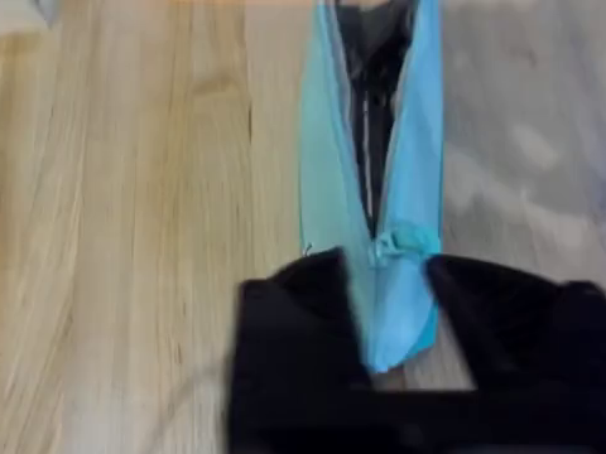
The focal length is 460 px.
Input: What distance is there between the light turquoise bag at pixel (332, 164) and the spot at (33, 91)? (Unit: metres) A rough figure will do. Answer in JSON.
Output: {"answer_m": 0.30}
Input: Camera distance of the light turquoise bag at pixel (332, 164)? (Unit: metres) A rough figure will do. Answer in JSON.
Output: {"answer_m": 0.26}
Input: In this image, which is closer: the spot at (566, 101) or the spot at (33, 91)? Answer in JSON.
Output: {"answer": "spot at (566, 101)"}
